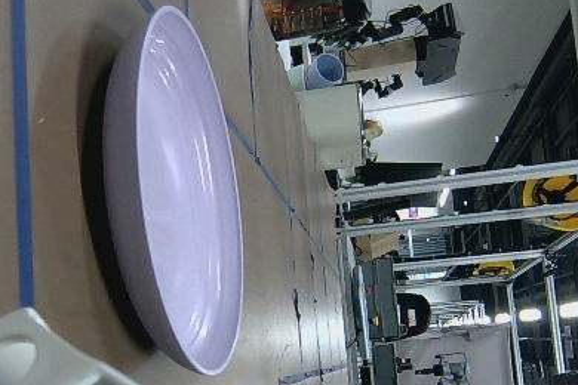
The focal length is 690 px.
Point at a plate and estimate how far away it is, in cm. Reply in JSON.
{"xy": [171, 188], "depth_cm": 40.2}
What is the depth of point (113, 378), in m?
0.169
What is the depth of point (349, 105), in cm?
153.6
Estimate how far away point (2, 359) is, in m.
0.186
